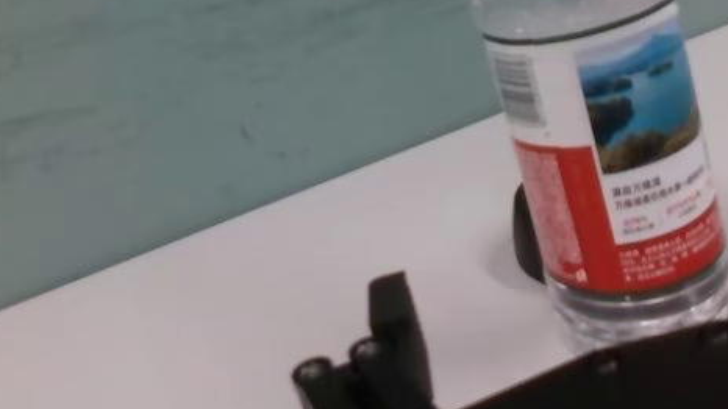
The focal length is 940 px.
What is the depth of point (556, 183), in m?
0.303
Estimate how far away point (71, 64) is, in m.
0.524
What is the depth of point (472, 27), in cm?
61.0
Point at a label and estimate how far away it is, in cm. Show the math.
Position in the image: (602, 111)
Edges: (583, 34), (638, 291)
Size in pixels = √((638 − 583)² + (291 − 34)²) = 263 px
Physical size ≈ 8.7 cm
Depth = focal length × physical size ÷ size in pixels = 940 × 8.7 ÷ 263 = 31.1 cm
